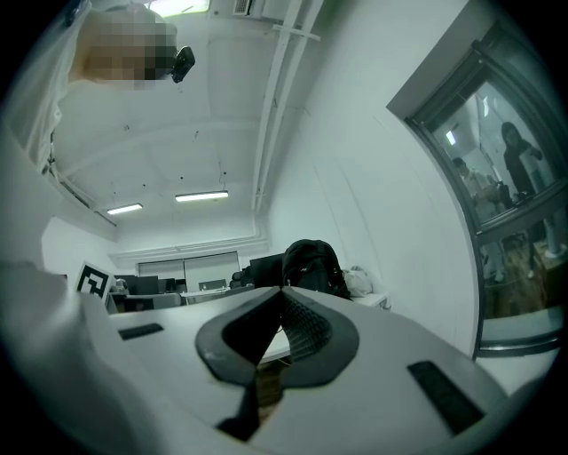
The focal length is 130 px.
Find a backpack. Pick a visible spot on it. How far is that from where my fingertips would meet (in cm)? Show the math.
Where the fingertips would meet: pixel (275, 288), depth ≈ 10.7 cm
Backpack: pixel (314, 265), depth ≈ 67.1 cm
Forward = object depth - fingertip depth = 67.1 - 10.7 = 56.4 cm
Right of the fingertips ≈ 16.8 cm
Down from the fingertips ≈ 15.6 cm
Distance = √(forward² + right² + down²) = √(56.4² + 16.8² + 15.6²) = 60.9 cm
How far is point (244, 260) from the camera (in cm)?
376.3
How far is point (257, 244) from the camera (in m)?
3.971
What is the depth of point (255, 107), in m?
1.650
